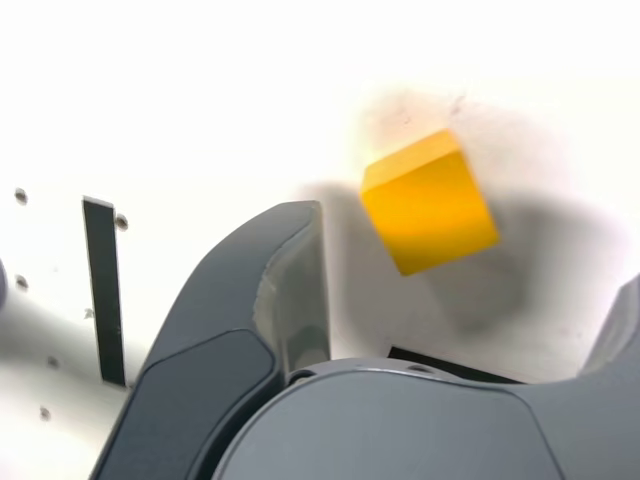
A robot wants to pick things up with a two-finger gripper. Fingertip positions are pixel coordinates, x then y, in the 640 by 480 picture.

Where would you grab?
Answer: [[361, 219], [496, 161]]

